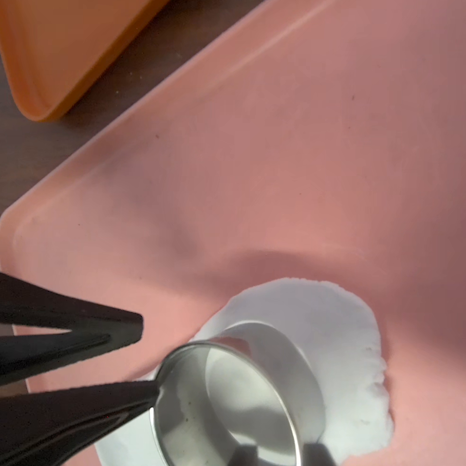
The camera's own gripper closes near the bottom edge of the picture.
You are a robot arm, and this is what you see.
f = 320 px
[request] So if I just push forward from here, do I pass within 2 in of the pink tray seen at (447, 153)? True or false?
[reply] false
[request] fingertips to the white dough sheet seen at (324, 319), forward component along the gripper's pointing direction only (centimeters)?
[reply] approx. 6.2 cm
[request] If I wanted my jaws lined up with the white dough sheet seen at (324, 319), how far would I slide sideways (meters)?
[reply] right by 0.030 m
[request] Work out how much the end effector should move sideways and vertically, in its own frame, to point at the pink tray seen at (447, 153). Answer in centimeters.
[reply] right by 7.1 cm / up by 7.3 cm
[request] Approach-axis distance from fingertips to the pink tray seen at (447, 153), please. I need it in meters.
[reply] approx. 0.066 m
